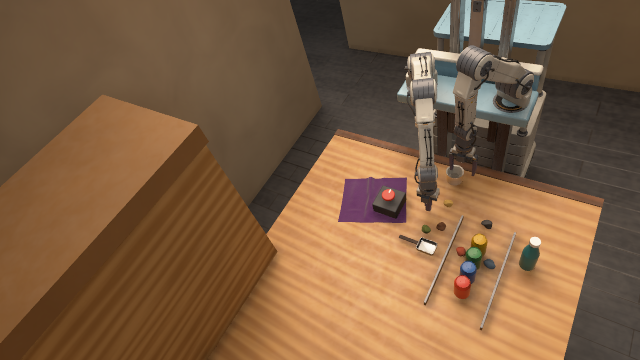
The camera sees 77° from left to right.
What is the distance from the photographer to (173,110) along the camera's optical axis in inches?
86.21

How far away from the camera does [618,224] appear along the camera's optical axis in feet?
7.535

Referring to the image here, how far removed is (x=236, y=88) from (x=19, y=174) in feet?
4.944

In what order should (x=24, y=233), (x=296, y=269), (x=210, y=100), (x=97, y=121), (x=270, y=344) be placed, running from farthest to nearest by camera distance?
(x=210, y=100), (x=296, y=269), (x=270, y=344), (x=97, y=121), (x=24, y=233)

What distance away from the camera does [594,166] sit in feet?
8.356

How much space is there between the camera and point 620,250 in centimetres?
221.0

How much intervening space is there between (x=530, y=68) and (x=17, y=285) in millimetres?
1784

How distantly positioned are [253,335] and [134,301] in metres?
0.548

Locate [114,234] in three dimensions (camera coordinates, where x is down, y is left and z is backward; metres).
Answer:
(0.136, 0.513, -1.012)

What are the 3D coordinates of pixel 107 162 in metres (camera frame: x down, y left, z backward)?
(-0.049, 0.593, -1.132)

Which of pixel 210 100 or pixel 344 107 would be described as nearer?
pixel 210 100

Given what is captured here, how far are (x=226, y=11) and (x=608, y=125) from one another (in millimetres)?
2556

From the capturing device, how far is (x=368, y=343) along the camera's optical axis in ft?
4.765

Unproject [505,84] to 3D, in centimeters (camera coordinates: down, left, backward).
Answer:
(-35.5, -69.0, -150.8)

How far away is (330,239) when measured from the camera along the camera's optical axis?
5.725 feet

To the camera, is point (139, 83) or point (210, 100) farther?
point (210, 100)

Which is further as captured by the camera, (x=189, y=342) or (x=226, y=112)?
(x=226, y=112)

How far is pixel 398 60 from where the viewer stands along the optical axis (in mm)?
3606

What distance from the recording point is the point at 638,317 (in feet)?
6.570

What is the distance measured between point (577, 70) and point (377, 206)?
2.185 metres

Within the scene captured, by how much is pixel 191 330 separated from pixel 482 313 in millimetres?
1024

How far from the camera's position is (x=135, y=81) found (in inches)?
76.93

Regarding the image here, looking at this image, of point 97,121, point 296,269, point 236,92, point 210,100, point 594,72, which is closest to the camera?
point 97,121
